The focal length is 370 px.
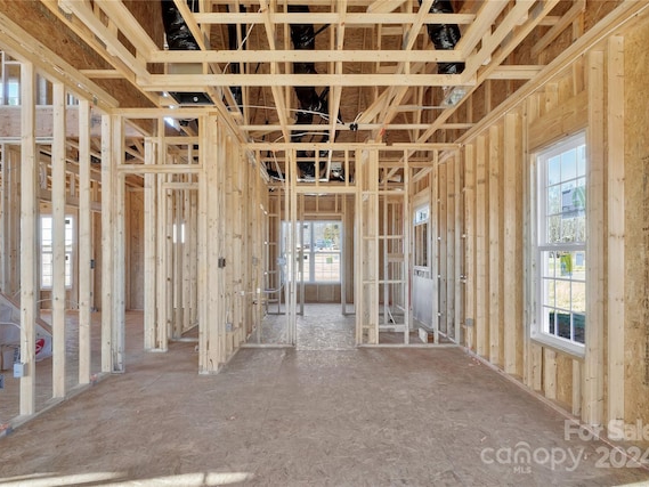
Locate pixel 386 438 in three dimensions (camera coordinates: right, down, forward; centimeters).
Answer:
(47, 151, 289)

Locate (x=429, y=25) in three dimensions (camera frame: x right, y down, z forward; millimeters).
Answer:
(987, -2053, 3539)

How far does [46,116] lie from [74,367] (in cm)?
330

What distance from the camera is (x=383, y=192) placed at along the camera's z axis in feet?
20.3

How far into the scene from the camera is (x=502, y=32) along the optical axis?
113 inches

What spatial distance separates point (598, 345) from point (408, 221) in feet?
10.5

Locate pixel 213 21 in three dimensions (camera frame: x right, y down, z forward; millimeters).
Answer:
(-880, -1766, 2946)

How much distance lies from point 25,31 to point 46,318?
716 centimetres

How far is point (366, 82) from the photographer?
11.7ft

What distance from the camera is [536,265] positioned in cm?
393

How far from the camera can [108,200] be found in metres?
4.25

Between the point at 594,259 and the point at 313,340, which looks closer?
the point at 594,259

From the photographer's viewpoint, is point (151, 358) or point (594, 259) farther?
point (151, 358)

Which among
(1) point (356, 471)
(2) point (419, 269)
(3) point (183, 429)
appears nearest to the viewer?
(1) point (356, 471)

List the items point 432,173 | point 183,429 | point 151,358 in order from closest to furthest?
point 183,429 < point 151,358 < point 432,173

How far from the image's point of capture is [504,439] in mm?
2902

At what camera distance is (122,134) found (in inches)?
176

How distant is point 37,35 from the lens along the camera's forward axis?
134 inches

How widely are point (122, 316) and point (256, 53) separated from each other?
337 centimetres

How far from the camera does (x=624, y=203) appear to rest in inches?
112

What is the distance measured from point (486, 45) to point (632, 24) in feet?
3.16

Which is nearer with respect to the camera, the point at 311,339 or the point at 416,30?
the point at 416,30

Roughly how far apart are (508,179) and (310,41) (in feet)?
9.03
